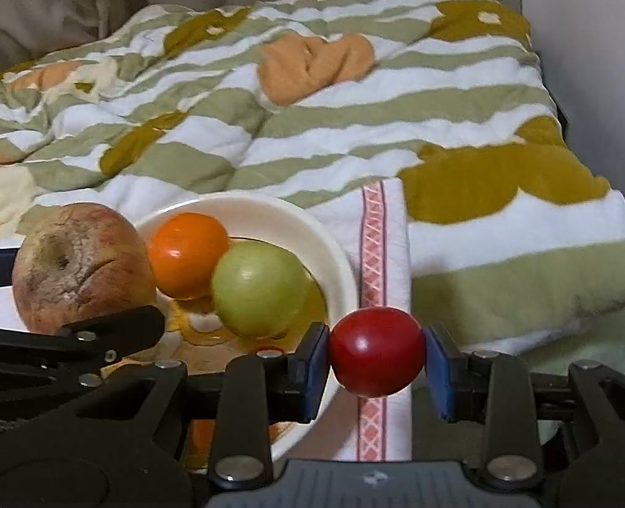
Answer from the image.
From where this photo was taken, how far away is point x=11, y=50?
It's about 122.1 cm away.
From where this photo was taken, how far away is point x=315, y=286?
It's about 27.7 cm away.
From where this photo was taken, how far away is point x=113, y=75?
It's about 99.5 cm away.
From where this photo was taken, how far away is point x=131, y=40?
It's about 108.1 cm away.
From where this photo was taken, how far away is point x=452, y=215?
It's about 43.5 cm away.
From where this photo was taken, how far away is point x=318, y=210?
It's about 35.6 cm away.
